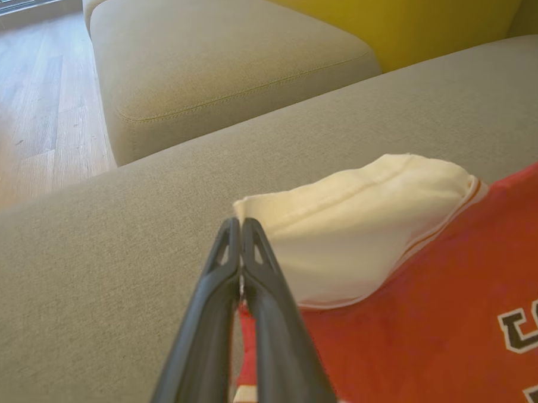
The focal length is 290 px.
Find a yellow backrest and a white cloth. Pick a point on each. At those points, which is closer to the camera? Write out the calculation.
Yellow backrest: pixel (394, 5), depth ≈ 57.0 cm
White cloth: pixel (352, 212), depth ≈ 12.6 cm
Depths: 12.6 < 57.0
Closer to the camera: white cloth
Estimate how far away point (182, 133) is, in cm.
50.2
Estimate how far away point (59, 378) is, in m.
0.18
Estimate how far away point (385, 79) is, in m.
0.41
